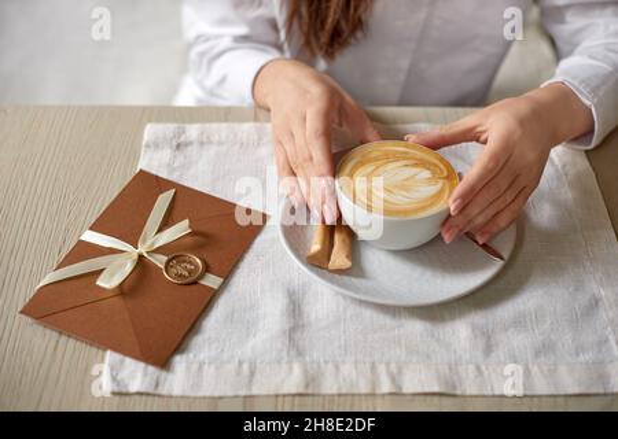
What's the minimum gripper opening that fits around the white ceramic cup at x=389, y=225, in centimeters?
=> 8.1 cm
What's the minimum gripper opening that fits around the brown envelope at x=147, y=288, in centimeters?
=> 10.6 cm
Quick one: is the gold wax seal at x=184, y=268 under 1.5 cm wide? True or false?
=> false
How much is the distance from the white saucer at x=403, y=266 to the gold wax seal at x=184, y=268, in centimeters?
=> 16.7 cm
